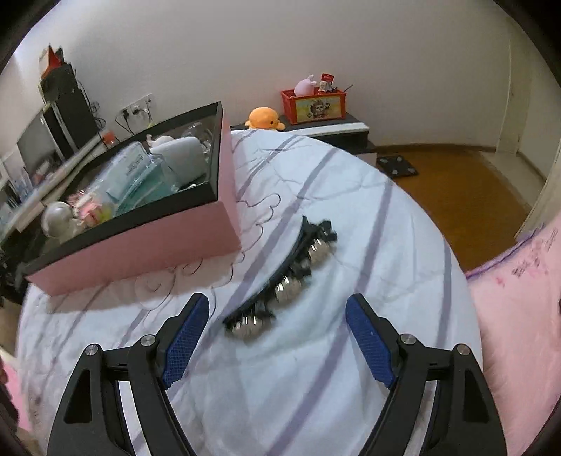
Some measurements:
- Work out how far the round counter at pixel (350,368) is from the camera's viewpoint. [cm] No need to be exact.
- about 9 cm
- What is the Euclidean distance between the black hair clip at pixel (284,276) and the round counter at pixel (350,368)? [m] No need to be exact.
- about 0.06 m
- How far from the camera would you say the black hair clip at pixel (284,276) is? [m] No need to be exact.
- about 0.13 m
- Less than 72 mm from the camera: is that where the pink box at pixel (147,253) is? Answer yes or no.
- no
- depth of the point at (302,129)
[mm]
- about 977 mm
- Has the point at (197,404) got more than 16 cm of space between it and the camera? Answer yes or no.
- no
